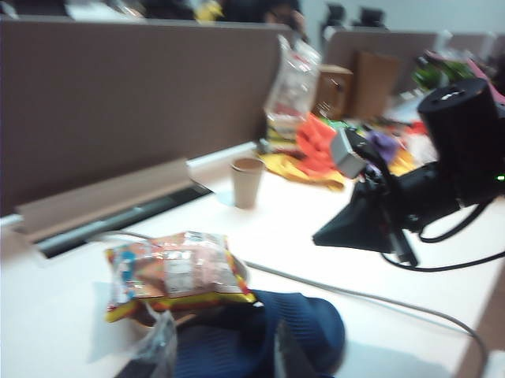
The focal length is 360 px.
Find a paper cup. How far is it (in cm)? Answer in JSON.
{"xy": [246, 168], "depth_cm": 78.8}
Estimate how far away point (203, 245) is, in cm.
49.3
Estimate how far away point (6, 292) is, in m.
0.52
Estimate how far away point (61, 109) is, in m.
0.63
